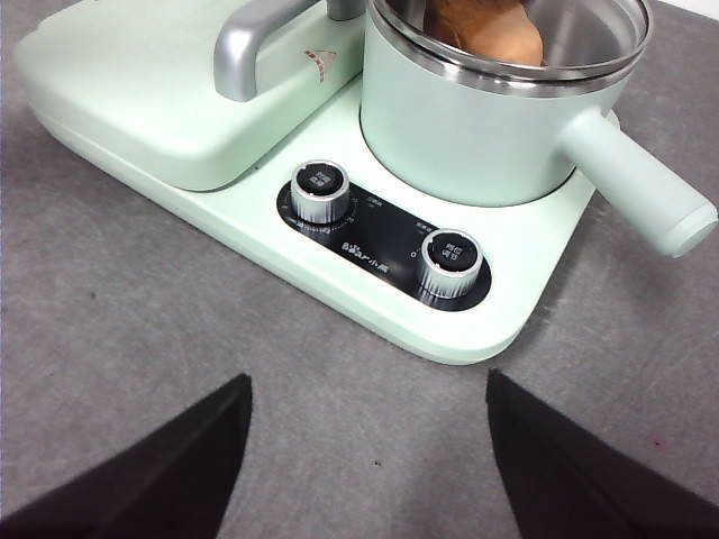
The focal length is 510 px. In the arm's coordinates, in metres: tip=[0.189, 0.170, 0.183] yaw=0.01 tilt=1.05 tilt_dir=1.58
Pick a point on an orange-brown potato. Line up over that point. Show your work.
Orange-brown potato: pixel (482, 28)
Going straight down, the gripper lands at: (365, 538)
Offset right in the picture ≈ 0.063 m
Offset up in the picture ≈ 0.230 m
Picture right, in the arm's axes = (cos(yaw), sin(yaw)) = (cos(0.01), sin(0.01)) = (1.000, 0.010)
Picture up, in the arm's axes = (-sin(yaw), cos(yaw)) = (-0.010, 1.000)
Move = offset right × picture right + offset up × picture up = 0.063 × (1.000, 0.010) + 0.230 × (-0.010, 1.000) = (0.061, 0.231) m
New position = tip + move = (0.189, 0.170) + (0.061, 0.231) = (0.250, 0.401) m
Distance to move = √(0.061² + 0.231²) = 0.239 m
Already lined up (within 0.02 m)? 0.239 ≥ 0.02, so no
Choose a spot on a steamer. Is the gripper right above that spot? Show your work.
Steamer: pixel (473, 124)
Going straight down, the gripper lands at: (365, 538)
Offset right in the picture ≈ 0.055 m
Offset up in the picture ≈ 0.170 m
Picture right, in the arm's axes = (cos(yaw), sin(yaw)) = (cos(0.01), sin(0.01)) = (1.000, 0.010)
Picture up, in the arm's axes = (-sin(yaw), cos(yaw)) = (-0.010, 1.000)
Move = offset right × picture right + offset up × picture up = 0.055 × (1.000, 0.010) + 0.170 × (-0.010, 1.000) = (0.053, 0.171) m
New position = tip + move = (0.189, 0.170) + (0.053, 0.171) = (0.242, 0.341) m
Distance to move = √(0.053² + 0.171²) = 0.179 m
Lined up (within 0.02 m)? 0.179 ≥ 0.02, so no
